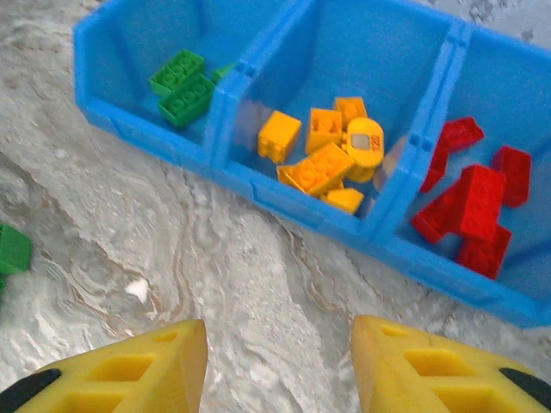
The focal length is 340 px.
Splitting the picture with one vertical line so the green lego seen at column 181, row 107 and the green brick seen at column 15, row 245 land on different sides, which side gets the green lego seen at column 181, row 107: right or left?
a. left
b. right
b. right
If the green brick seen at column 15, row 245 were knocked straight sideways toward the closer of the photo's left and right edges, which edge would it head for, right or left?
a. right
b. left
b. left
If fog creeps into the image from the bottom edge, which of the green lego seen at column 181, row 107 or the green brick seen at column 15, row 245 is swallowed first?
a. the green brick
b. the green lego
a. the green brick
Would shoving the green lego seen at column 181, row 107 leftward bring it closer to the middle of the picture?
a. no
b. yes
a. no
